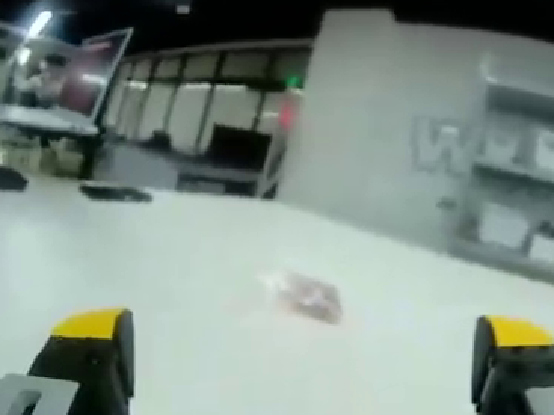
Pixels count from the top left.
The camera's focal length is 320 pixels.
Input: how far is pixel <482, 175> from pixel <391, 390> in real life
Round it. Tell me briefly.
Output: Pixel <391, 390> and pixel <482, 175> are 287 centimetres apart.
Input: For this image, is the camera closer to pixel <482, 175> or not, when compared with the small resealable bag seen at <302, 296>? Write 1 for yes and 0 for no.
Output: 0
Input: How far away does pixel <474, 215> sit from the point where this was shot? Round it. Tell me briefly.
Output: Pixel <474, 215> lies at roughly 247 centimetres from the camera.
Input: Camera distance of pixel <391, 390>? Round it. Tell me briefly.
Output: Pixel <391, 390> has a depth from the camera of 24 centimetres.
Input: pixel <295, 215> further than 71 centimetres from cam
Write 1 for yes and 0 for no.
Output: 1
